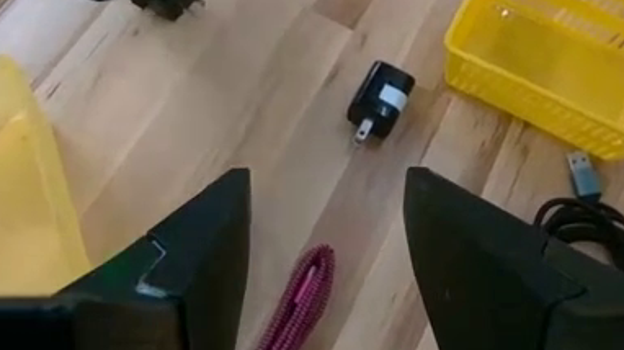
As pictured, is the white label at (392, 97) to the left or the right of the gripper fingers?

right

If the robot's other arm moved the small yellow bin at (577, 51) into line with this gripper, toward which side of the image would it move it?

left

